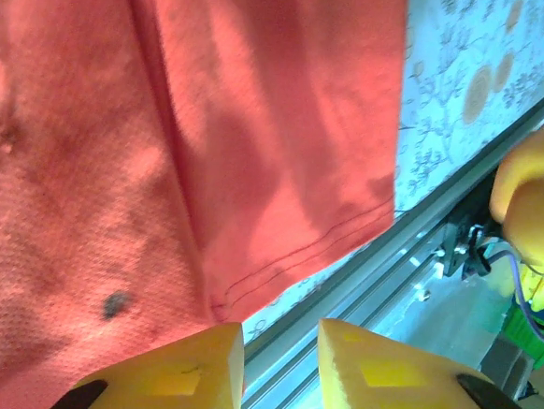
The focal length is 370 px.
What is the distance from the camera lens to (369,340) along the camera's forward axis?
3.06 inches

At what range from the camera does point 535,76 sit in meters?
0.312

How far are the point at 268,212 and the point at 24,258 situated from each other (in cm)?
7.2

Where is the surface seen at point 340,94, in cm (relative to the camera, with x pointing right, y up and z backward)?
(2.6, 4.1, -13.6)

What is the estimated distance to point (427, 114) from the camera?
0.201 meters

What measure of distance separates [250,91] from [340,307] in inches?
6.10

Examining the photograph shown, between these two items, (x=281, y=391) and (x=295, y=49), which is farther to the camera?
(x=281, y=391)

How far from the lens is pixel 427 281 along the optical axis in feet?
1.005

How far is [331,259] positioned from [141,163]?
0.103 meters

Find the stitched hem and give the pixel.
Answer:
[299, 252]

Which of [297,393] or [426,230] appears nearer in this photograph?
[297,393]

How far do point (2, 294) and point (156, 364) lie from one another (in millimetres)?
40

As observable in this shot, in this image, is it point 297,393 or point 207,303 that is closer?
point 207,303

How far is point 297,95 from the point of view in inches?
4.81

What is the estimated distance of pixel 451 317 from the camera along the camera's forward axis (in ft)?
1.387

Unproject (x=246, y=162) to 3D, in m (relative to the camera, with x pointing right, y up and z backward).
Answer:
(-0.008, 0.013, -0.112)

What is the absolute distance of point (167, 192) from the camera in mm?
93

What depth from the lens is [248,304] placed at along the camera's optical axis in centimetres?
14.0
